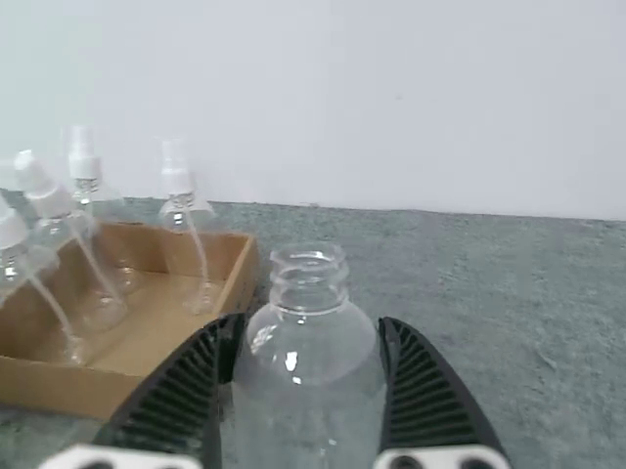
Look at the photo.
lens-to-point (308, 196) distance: 51.1 centimeters
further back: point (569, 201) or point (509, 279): Point (569, 201)
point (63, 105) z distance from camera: 46.2 centimeters
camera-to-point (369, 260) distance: 42.8 centimeters
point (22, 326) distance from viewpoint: 32.0 centimeters
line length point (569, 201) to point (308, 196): 29.0 centimeters
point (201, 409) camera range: 9.3 centimeters
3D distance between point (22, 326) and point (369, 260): 28.8 centimeters
